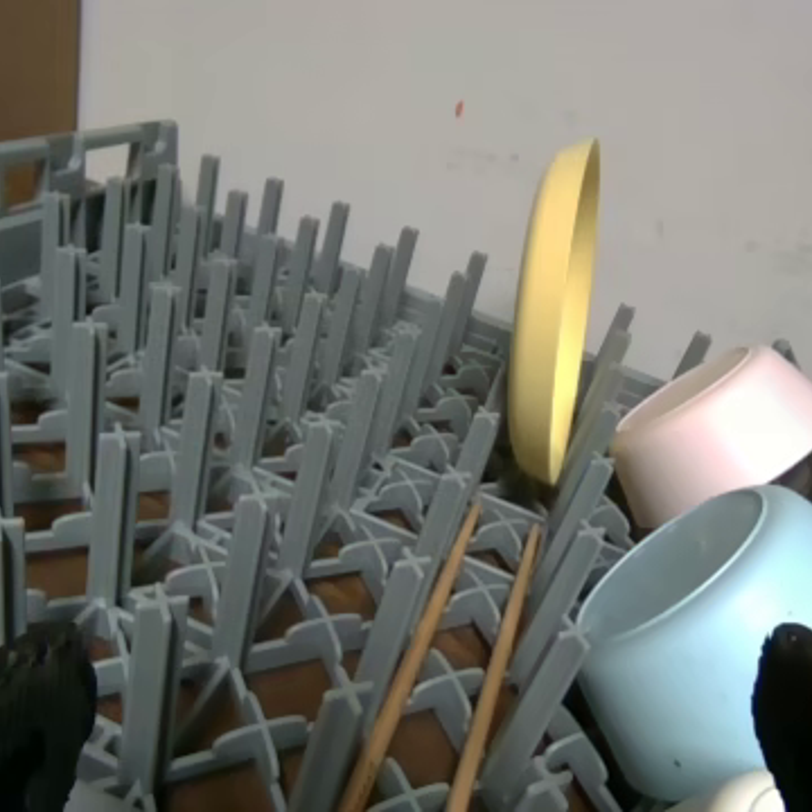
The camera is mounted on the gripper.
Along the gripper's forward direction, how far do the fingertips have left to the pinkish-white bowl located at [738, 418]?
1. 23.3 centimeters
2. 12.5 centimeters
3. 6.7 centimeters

1

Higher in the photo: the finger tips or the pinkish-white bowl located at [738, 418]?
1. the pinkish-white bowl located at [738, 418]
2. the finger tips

1

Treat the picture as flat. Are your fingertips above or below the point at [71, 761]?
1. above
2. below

1

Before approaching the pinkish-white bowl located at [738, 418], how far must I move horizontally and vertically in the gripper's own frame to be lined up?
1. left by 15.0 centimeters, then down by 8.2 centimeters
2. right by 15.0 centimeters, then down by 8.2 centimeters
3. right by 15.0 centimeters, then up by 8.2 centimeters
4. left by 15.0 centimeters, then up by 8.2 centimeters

2

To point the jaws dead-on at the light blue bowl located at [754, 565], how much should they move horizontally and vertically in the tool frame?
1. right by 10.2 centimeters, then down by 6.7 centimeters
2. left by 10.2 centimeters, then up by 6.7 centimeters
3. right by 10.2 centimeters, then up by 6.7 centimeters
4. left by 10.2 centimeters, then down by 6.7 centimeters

1

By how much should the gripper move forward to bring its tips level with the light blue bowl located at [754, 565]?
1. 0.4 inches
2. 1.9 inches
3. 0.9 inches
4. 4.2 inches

4

